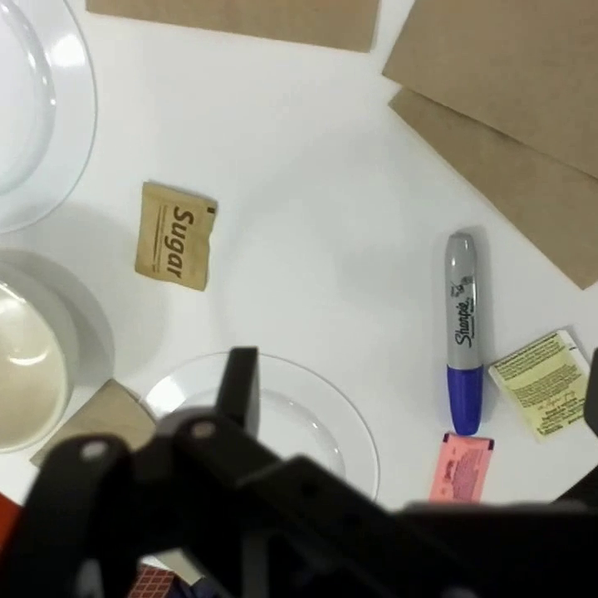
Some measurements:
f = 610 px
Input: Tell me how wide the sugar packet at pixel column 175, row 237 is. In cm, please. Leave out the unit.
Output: 4.6
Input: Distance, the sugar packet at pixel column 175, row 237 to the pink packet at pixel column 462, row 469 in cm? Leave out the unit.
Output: 25.7
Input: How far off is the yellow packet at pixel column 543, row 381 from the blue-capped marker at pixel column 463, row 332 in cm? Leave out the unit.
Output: 6.8
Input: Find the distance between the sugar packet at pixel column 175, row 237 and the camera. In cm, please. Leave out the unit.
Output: 38.9
